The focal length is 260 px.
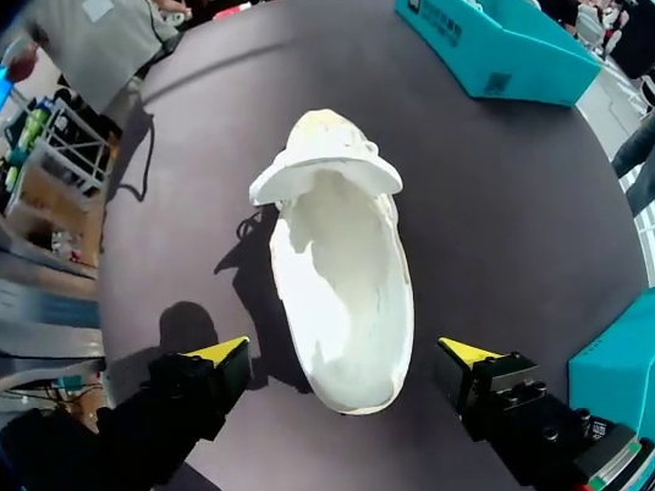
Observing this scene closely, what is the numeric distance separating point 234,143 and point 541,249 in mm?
429

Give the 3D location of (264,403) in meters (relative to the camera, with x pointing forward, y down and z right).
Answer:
(0.230, 0.167, -0.069)

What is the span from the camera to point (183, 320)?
0.858 feet

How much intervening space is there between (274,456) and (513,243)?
370mm

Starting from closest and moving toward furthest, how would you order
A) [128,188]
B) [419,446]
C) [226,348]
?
[226,348] < [419,446] < [128,188]

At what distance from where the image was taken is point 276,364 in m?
0.240

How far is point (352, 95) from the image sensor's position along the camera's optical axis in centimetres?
32.3

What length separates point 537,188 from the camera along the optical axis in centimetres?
25.9

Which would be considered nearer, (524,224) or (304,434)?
(304,434)

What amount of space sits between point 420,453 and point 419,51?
1.981ft

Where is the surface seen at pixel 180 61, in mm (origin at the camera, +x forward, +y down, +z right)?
(429, -445, -367)

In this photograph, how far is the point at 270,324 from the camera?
0.252 metres

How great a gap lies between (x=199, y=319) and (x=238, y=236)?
0.350 feet

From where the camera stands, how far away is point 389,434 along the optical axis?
209mm

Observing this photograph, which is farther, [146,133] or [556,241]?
[146,133]

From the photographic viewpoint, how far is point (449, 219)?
0.858 ft

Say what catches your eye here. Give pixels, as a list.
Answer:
- shoe (340, 266)

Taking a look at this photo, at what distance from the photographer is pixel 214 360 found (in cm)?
7.9
